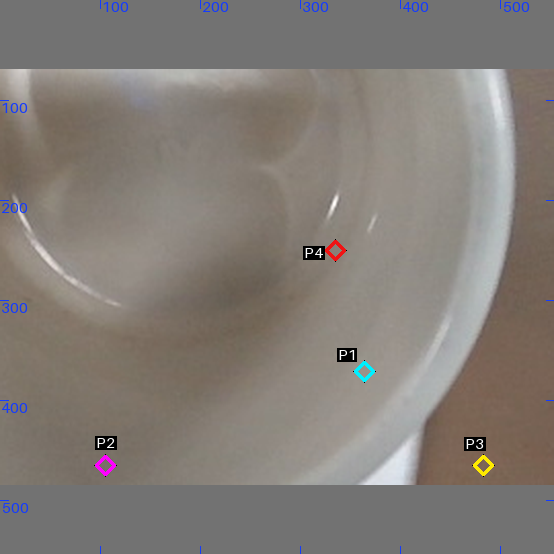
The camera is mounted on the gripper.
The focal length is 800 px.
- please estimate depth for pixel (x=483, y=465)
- around 31.0 centimeters
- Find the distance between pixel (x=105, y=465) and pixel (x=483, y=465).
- around 21.0 centimeters
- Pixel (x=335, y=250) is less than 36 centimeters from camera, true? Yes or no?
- yes
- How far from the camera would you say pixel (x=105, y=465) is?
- around 13.5 centimeters
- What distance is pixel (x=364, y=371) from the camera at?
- around 13.0 centimeters
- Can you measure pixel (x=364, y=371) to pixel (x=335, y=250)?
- around 4.8 centimeters
